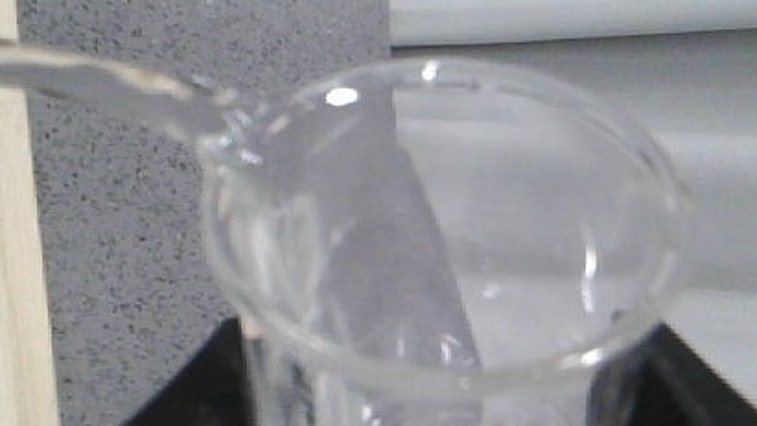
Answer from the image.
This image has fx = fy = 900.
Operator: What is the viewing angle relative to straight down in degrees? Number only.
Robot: 63
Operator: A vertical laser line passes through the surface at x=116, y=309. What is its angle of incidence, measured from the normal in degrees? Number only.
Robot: 0
